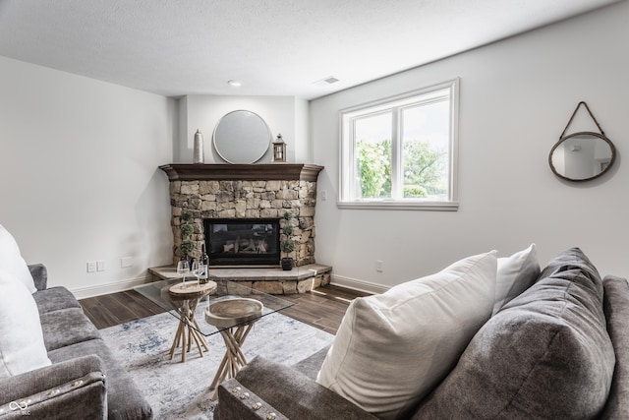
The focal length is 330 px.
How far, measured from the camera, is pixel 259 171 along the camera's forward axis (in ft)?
13.4

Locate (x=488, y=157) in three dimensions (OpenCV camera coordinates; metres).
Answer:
(1.54, -0.46, 2.89)

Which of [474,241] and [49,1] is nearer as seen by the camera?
[49,1]

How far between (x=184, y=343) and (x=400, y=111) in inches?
120

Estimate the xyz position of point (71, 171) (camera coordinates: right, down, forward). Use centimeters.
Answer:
(-262, -41, 353)

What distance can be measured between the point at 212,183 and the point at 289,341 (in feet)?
7.67

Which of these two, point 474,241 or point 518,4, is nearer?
point 518,4

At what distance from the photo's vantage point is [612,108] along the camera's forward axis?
90.4 inches

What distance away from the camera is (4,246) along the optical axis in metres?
1.91

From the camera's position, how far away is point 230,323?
174cm

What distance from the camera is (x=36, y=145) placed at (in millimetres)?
3309

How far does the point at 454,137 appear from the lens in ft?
10.1

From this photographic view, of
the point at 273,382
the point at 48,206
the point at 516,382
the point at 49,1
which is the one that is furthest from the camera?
the point at 48,206

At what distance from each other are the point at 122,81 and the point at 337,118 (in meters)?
2.50

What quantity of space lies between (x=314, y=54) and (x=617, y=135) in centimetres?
241

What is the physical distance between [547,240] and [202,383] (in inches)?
107

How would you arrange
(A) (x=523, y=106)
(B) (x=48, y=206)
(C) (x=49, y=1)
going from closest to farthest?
1. (C) (x=49, y=1)
2. (A) (x=523, y=106)
3. (B) (x=48, y=206)

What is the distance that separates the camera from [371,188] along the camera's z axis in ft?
12.9

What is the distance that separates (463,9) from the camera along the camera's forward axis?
2318 mm

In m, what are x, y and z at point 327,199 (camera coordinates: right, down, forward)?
(0.17, -0.14, 4.23)

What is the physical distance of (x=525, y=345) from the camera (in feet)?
1.94

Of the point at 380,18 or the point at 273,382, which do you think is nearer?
the point at 273,382

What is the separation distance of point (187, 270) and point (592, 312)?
2.21 m
